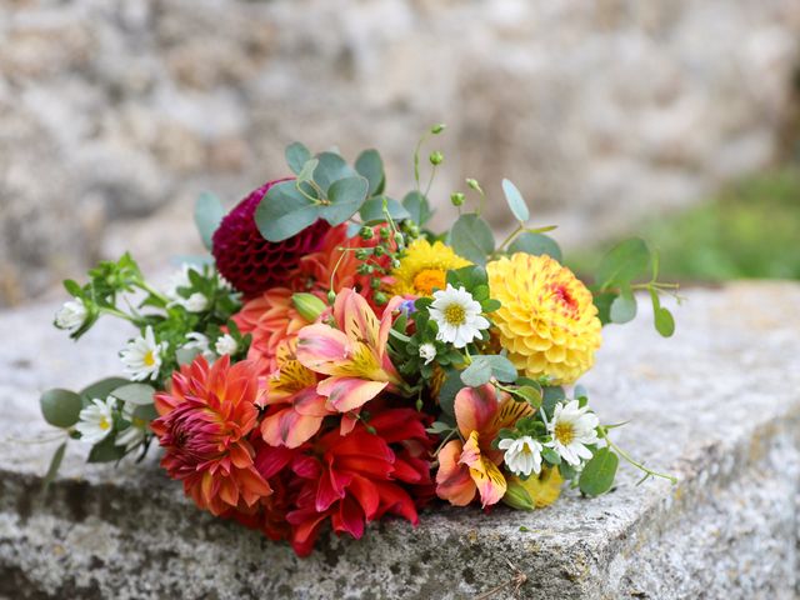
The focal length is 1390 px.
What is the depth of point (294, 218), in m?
0.746
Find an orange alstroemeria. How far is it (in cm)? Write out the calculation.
Location: (350, 353)
Edge pixels: (349, 411), (350, 289)
Span in pixels = sqrt((350 - 349)**2 + (411 - 289)**2) = 122 px
Real span ~ 6.2 cm
Depth = focal length * real span / span in pixels = 1390 * 6.2 / 122 = 70.6 cm
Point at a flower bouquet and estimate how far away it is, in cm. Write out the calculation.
Location: (356, 355)
Edge pixels: (41, 400), (671, 330)
Span in pixels = sqrt((671 - 41)**2 + (400 - 330)**2) = 634 px
Real span ~ 33.0 cm
Depth = focal length * real span / span in pixels = 1390 * 33.0 / 634 = 72.4 cm
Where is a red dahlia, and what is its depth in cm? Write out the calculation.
Location: (258, 251)
Edge pixels: (214, 254), (321, 238)
Span in pixels = sqrt((321 - 214)**2 + (254 - 238)**2) = 108 px
Real span ~ 6.1 cm
Depth = focal length * real span / span in pixels = 1390 * 6.1 / 108 = 78.5 cm
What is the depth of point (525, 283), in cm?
72.5
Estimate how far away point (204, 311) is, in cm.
82.9
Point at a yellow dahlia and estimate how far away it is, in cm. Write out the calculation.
Location: (544, 316)
Edge pixels: (509, 256), (578, 376)
Span in pixels = sqrt((578 - 509)**2 + (376 - 256)**2) = 138 px
Real span ~ 7.1 cm
Depth = focal length * real span / span in pixels = 1390 * 7.1 / 138 = 71.5 cm
